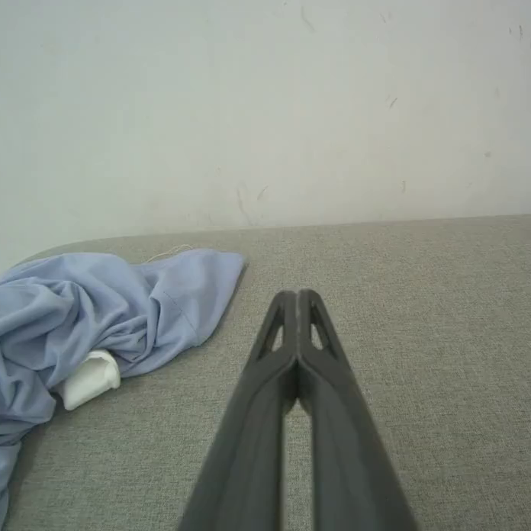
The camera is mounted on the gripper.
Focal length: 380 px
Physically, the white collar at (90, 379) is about 4.4cm in length.
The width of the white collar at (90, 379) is 2.5cm.
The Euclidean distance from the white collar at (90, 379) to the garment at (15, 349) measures 5.0cm.
